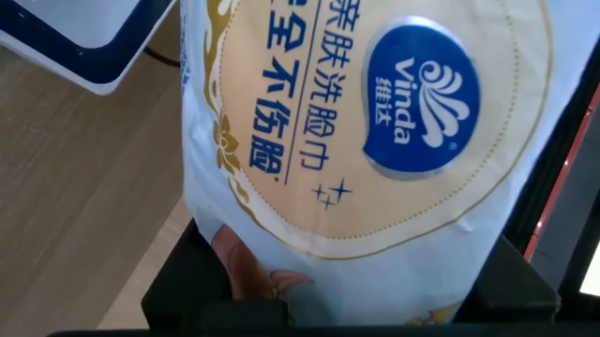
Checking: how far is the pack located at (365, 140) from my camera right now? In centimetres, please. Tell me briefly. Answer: 5.5 centimetres, roughly.
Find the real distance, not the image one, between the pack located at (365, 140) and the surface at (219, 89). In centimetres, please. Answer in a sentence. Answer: That's roughly 3.0 centimetres.
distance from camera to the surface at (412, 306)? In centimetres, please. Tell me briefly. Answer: Around 6.6 centimetres.
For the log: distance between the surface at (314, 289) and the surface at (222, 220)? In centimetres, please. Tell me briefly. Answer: Close to 2.6 centimetres.
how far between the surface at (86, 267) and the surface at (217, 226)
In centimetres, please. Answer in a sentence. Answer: They're about 27.5 centimetres apart.
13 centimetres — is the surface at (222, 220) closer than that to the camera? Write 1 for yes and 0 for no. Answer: 1
